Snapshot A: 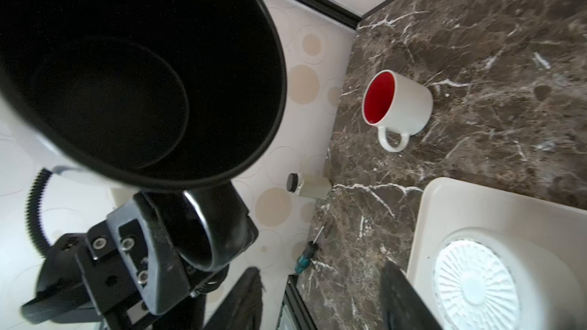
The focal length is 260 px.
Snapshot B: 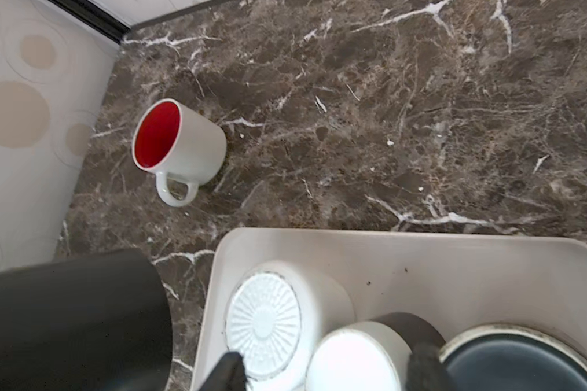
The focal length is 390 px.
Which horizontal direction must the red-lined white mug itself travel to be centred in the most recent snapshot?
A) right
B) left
A) right
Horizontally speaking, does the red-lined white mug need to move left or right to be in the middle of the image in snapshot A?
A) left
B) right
A) left
